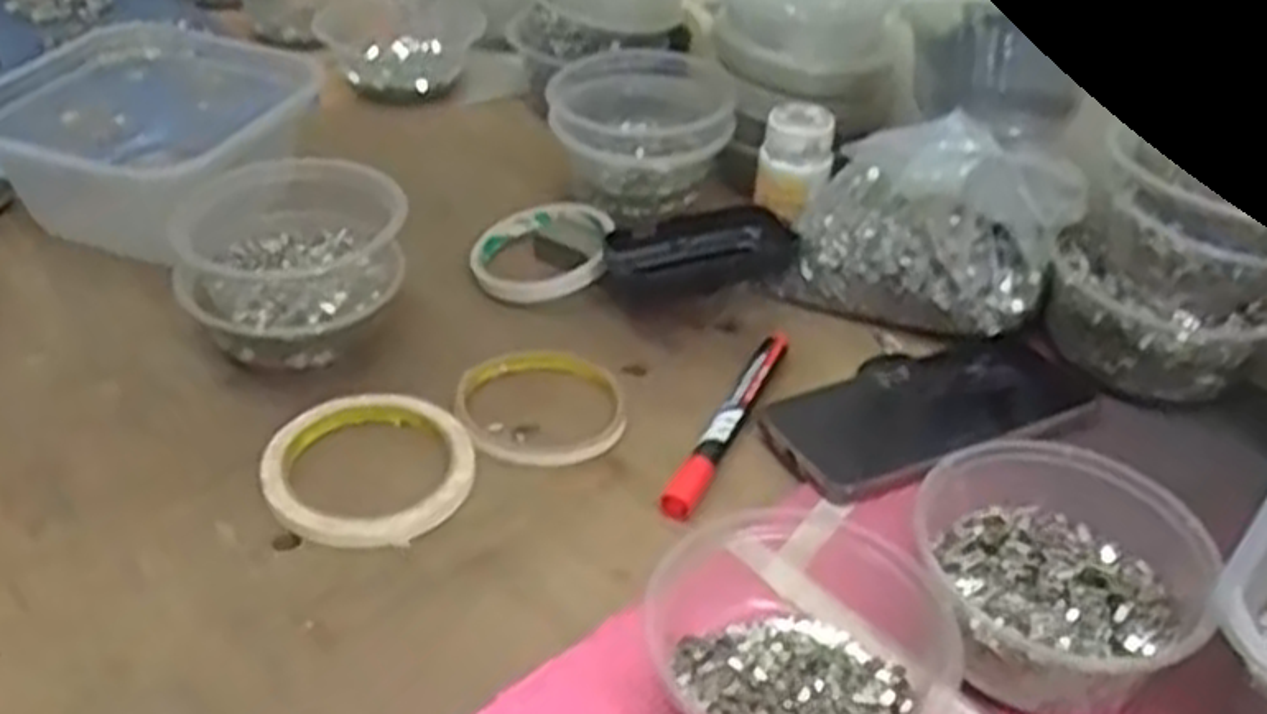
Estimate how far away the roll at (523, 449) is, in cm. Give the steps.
Edges: (453, 406), (626, 406)
True size across the line of sight ≈ 8.9 cm
Size in the image = 626 - 453 = 173 px
Focal length ≈ 1200 px
Depth = focal length · true size / size in the image = 1200 · 8.9 / 173 = 61.7 cm
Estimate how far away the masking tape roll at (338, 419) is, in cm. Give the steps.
Edges: (258, 470), (475, 470)
True size across the line of sight ≈ 10.4 cm
Size in the image = 475 - 258 = 217 px
Depth = focal length · true size / size in the image = 1200 · 10.4 / 217 = 57.5 cm
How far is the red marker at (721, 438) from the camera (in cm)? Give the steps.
Edges: (779, 332), (669, 517)
True size across the line of sight ≈ 10.9 cm
Size in the image = √((779 - 669)² + (517 - 332)²) = 215 px
Depth = focal length · true size / size in the image = 1200 · 10.9 / 215 = 60.8 cm
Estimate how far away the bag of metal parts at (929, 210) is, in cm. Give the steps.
Edges: (804, 207), (1037, 305)
True size across the line of sight ≈ 13.9 cm
Size in the image = √((1037 - 804)² + (305 - 207)²) = 253 px
Depth = focal length · true size / size in the image = 1200 · 13.9 / 253 = 65.9 cm
